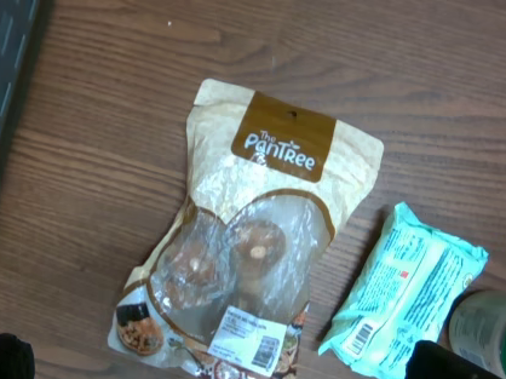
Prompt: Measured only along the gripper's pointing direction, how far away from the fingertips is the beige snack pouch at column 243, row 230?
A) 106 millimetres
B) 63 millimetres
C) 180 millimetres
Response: C) 180 millimetres

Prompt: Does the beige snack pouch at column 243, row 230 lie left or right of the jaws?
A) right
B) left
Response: A) right

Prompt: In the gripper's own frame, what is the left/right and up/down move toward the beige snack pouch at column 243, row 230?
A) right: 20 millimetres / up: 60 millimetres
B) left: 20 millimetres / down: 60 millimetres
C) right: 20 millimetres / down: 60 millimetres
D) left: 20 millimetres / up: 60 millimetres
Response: C) right: 20 millimetres / down: 60 millimetres

